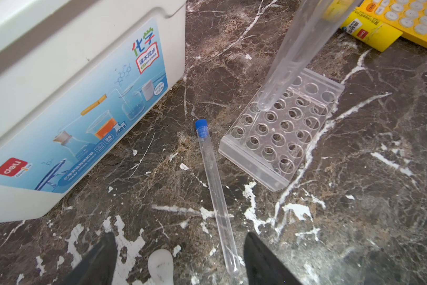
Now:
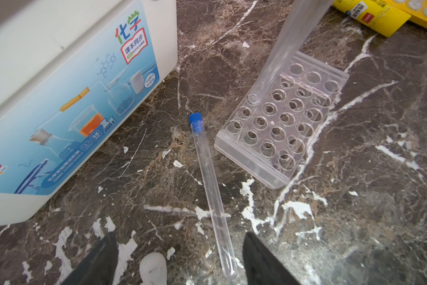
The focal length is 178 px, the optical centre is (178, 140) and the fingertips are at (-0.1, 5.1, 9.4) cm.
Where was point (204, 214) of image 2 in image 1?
[209, 214]
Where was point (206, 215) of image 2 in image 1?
[211, 215]
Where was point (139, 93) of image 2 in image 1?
[149, 100]
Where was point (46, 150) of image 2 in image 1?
[65, 150]
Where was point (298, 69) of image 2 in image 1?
[297, 80]
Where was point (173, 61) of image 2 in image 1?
[181, 71]
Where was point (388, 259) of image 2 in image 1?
[384, 260]
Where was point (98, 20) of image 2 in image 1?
[119, 36]
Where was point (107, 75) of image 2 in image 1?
[123, 83]
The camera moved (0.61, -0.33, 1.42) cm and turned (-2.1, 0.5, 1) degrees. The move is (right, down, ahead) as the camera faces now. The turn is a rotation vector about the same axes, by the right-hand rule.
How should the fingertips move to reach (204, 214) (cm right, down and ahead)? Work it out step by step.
Same point in image 1: (209, 214)
Lens distortion: small
Without the rotation = (209, 214) rotated by (2.1, -0.5, -1) degrees = (208, 206)
Parallax in y = 206 − 214 = -8 px, too small to triangulate
Estimated depth ≈ 18.9 cm
Right of the camera ≈ 2.8 cm
Down from the camera ≈ 7.3 cm
Offset = (right, down, depth) − fingertips = (2.8, 7.3, 18.9) − (-0.1, 5.1, 9.4) = (2.9, 2.2, 9.5) cm
Would closing now pinch that exact spot? no
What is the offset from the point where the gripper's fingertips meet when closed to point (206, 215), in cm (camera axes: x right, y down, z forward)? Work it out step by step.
Same point in image 1: (211, 215)
Lens distortion: small
Without the rotation = (211, 215) rotated by (2.1, -0.5, -1) degrees = (210, 207)
Parallax in y = 207 − 215 = -8 px, too small to triangulate
Estimated depth ≈ 18.8 cm
Right of the camera ≈ 3.0 cm
Down from the camera ≈ 7.4 cm
Offset = (right, down, depth) − fingertips = (3.0, 7.4, 18.8) − (-0.1, 5.1, 9.4) = (3.1, 2.3, 9.4) cm
Would closing now pinch that exact spot? no
